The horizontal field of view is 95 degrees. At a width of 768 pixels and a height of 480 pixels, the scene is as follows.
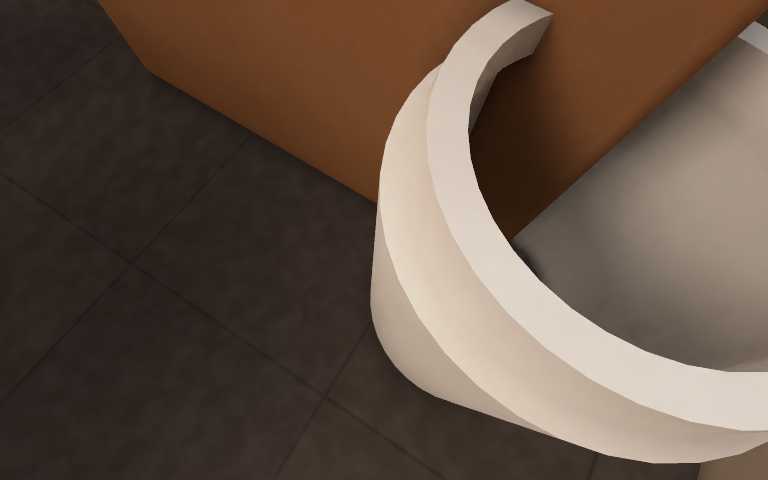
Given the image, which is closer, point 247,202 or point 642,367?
point 642,367

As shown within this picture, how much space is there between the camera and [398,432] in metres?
0.673

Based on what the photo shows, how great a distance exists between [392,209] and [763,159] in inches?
14.51

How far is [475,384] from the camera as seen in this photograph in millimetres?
262

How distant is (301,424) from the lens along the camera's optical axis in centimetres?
66.9

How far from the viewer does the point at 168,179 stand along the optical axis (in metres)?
0.833

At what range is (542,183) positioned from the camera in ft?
1.551

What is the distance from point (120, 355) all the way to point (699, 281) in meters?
0.941

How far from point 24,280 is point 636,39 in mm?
1077

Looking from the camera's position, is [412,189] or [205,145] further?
[205,145]

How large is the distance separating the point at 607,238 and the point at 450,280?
0.445 m

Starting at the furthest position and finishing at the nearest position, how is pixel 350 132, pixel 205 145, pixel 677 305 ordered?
pixel 205 145
pixel 350 132
pixel 677 305

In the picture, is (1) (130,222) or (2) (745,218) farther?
(1) (130,222)

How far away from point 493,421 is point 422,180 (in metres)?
0.617

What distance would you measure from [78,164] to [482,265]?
1.012 meters

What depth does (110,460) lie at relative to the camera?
63.4 cm

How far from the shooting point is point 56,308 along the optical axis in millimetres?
719

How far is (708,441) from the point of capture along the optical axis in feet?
0.787

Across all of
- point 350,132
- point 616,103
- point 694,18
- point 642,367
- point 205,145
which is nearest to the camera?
point 642,367

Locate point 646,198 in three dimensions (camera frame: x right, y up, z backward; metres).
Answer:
(0.353, 0.056, -0.477)

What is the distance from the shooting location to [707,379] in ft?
0.660

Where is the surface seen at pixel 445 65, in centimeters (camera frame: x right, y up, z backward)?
(4.7, 13.5, -27.3)

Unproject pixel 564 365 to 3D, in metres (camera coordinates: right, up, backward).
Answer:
(0.104, -0.072, -0.203)
